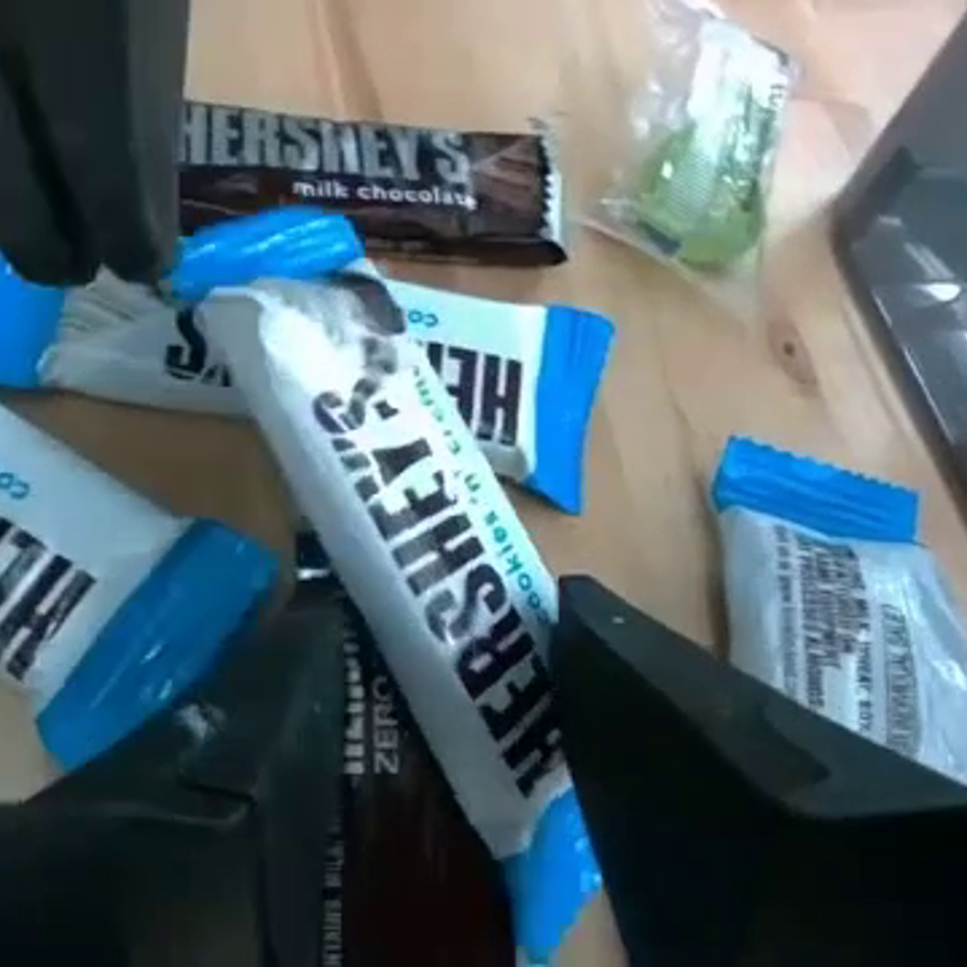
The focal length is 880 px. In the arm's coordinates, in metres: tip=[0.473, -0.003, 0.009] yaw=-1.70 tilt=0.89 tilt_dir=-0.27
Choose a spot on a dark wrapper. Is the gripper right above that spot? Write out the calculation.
Dark wrapper: pixel (366, 740)
Where the gripper would land: (465, 624)
Error right in the image: about -0.012 m
Error up in the image: about -0.015 m
Image right, in the arm's axes = (cos(yaw), sin(yaw)) = (cos(-1.70), sin(-1.70)) = (-0.129, -0.992)
Image up, in the arm's axes = (-sin(yaw), cos(yaw)) = (0.992, -0.129)
Move = error right * image right + error up * image up = -0.012 * (-0.129, -0.992) + (-0.015) * (0.992, -0.129) = (-0.013, 0.014) m
New position = tip + move = (0.473, -0.003) + (-0.013, 0.014) = (0.460, 0.011) m
Distance to move = sqrt((-0.013)^2 + 0.014^2) = 0.019 m
Lined up (within 0.02 m)? 0.019 < 0.02, so yes
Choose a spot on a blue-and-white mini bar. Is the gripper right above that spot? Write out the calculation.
Blue-and-white mini bar: pixel (428, 632)
Where the gripper would land: (465, 624)
Error right in the image: about -0.006 m
Error up in the image: about -0.005 m
Image right, in the arm's axes = (cos(yaw), sin(yaw)) = (cos(-1.70), sin(-1.70)) = (-0.129, -0.992)
Image up, in the arm's axes = (-sin(yaw), cos(yaw)) = (0.992, -0.129)
Move = error right * image right + error up * image up = -0.006 * (-0.129, -0.992) + (-0.005) * (0.992, -0.129) = (-0.004, 0.007) m
New position = tip + move = (0.473, -0.003) + (-0.004, 0.007) = (0.469, 0.004) m
Distance to move = sqrt((-0.004)^2 + 0.007^2) = 0.008 m
Lined up (within 0.02 m)? 0.008 < 0.02, so yes
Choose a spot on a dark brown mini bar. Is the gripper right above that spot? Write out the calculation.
Dark brown mini bar: pixel (366, 181)
Where the gripper would land: (465, 624)
Error right in the image: about -0.014 m
Error up in the image: about 0.074 m
Image right, in the arm's axes = (cos(yaw), sin(yaw)) = (cos(-1.70), sin(-1.70)) = (-0.129, -0.992)
Image up, in the arm's axes = (-sin(yaw), cos(yaw)) = (0.992, -0.129)
Move = error right * image right + error up * image up = -0.014 * (-0.129, -0.992) + 0.074 * (0.992, -0.129) = (0.075, 0.004) m
New position = tip + move = (0.473, -0.003) + (0.075, 0.004) = (0.548, 0.001) m
Distance to move = sqrt(0.075^2 + 0.004^2) = 0.075 m
Lined up (within 0.02 m)? 0.075 >= 0.02, so no
